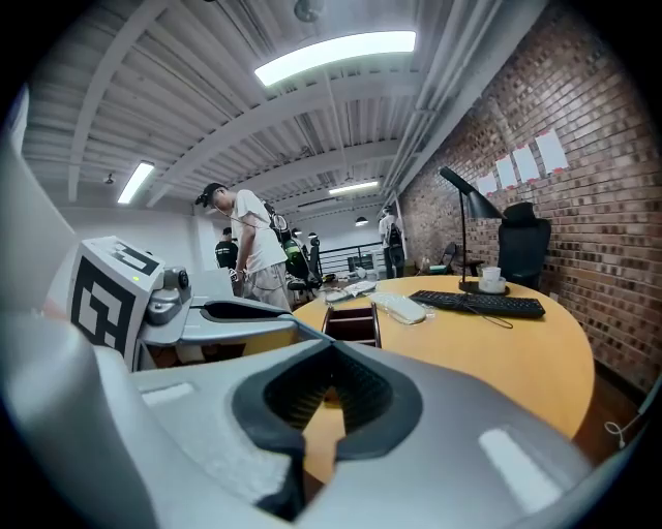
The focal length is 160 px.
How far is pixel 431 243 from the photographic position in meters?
3.058

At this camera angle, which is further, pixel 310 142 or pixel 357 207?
pixel 357 207

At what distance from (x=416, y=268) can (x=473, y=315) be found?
4.285 metres

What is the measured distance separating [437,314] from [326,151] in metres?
3.478

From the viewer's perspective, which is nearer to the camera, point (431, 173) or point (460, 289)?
point (460, 289)

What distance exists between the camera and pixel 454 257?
227.1 cm

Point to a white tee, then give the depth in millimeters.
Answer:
(266,245), 1189 millimeters

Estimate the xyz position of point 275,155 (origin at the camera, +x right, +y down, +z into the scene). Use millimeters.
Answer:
(-1138, -2128, 2627)

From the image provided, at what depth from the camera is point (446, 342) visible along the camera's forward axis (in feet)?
0.970

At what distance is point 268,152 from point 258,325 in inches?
132.99

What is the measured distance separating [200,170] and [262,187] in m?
1.363

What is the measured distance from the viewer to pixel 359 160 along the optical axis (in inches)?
110.09

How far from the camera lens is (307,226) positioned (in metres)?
5.056

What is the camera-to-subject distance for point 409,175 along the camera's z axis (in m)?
3.471

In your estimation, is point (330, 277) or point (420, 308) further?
point (330, 277)

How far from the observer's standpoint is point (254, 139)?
2020 millimetres

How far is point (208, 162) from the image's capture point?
2.158 m

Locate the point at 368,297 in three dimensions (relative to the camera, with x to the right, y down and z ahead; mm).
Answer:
(160, 153, 688)
